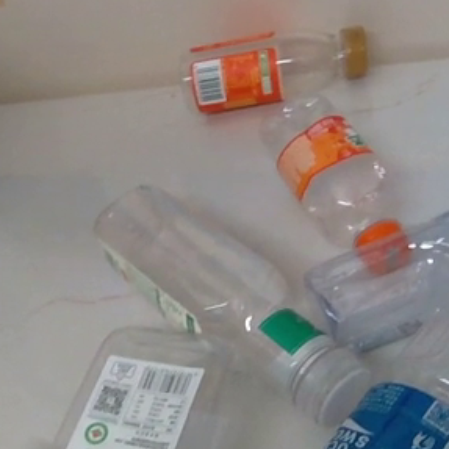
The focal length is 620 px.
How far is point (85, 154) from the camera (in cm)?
61.7
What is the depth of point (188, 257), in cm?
38.6
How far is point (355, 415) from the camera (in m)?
0.277
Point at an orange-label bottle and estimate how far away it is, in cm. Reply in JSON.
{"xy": [330, 140], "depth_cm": 41.3}
